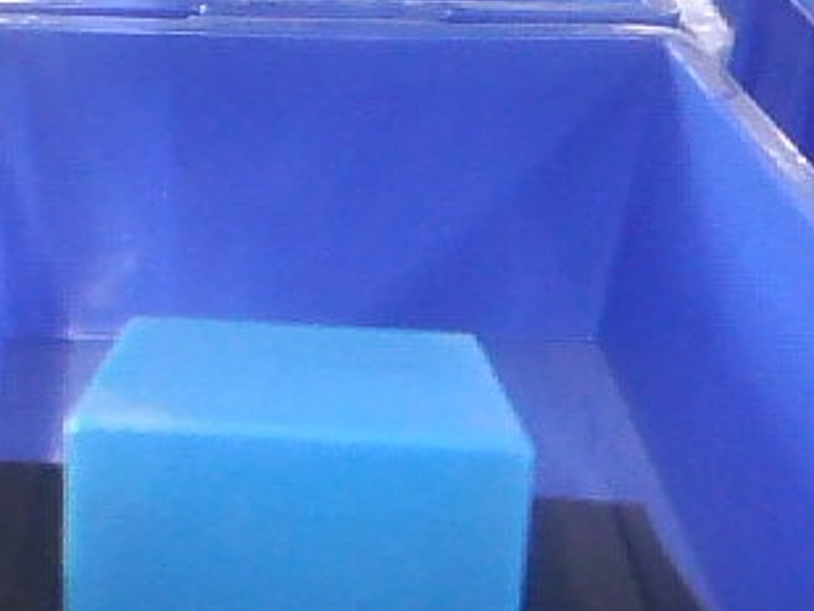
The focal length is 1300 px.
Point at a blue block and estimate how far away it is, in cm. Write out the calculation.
Location: (301, 499)
Edge pixels: (67, 574), (517, 596)
Size in the image = sqrt((517 - 67)^2 + (596 - 574)^2) = 451 px
Physical size ≈ 3.3 cm
Distance = focal length * physical size / size in the image = 1300 * 3.3 / 451 = 9.5 cm
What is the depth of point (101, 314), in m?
0.646
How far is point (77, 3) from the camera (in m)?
0.598
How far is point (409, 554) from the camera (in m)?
0.095
